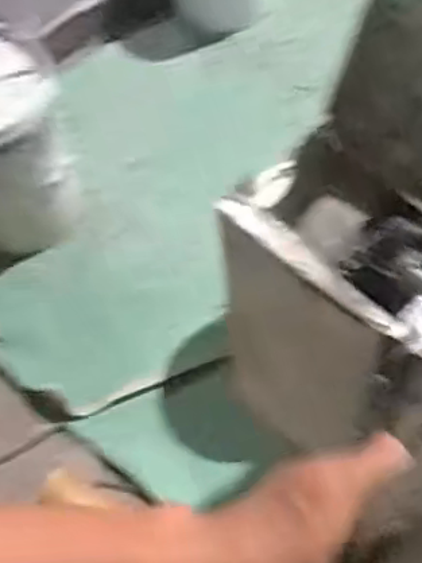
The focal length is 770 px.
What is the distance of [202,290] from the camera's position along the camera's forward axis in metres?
1.716

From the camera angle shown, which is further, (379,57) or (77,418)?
(77,418)

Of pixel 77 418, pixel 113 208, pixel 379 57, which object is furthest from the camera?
pixel 113 208

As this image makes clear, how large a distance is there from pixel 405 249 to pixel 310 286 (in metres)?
0.102

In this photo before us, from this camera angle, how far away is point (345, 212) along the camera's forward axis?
0.822m

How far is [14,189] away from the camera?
65.96 inches

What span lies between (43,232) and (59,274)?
9.5cm

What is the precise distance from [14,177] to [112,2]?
805 millimetres

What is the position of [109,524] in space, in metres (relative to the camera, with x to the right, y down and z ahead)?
(-0.057, 0.134, 0.415)

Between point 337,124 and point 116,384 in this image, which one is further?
point 116,384

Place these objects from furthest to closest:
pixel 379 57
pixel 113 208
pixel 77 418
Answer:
pixel 113 208, pixel 77 418, pixel 379 57

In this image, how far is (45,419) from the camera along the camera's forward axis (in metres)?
1.618

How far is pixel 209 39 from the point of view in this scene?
7.465 feet

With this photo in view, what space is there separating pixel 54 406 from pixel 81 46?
3.796ft

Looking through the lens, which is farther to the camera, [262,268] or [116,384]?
[116,384]

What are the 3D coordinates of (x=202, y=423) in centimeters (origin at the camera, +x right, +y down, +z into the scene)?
(-1.8, 29.2, 157.3)

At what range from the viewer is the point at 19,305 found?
1757mm

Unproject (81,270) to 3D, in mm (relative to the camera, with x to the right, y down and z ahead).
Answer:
(-282, -19, 1759)

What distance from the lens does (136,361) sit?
1.733 metres

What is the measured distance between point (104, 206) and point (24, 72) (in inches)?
12.35

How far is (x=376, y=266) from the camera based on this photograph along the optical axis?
30.18 inches

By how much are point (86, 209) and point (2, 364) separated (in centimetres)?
38.7

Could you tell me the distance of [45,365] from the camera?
5.677 ft
